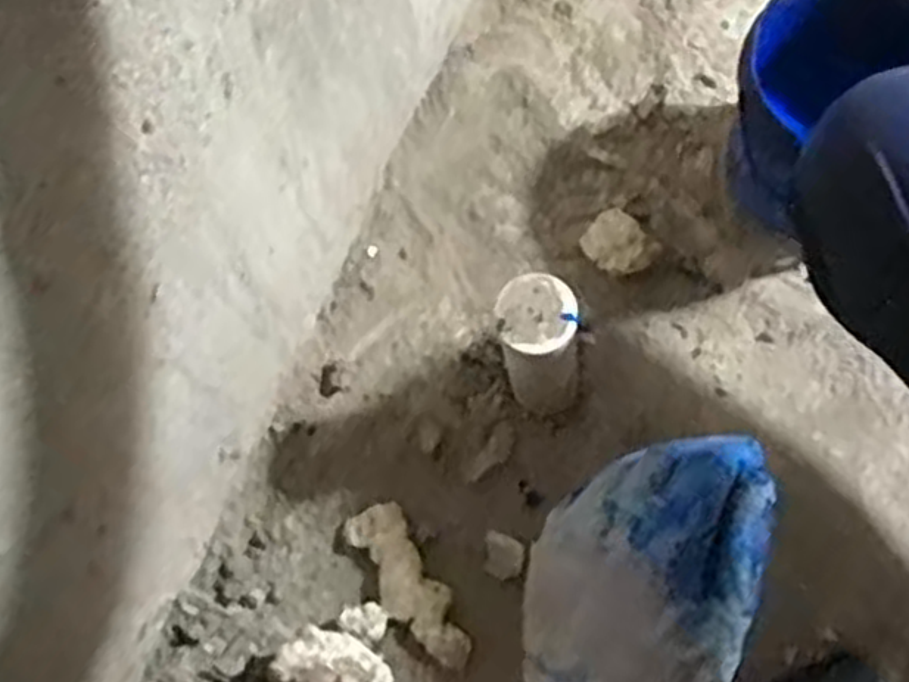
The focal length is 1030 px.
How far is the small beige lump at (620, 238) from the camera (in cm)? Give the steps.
Edges: (594, 217), (648, 270)
Physical size ≈ 5.9 cm
Size in the image = √((648 − 594)² + (270 − 217)²) = 76 px
Depth = focal length × physical size / size in the image = 1030 × 5.9 / 76 = 80.0 cm
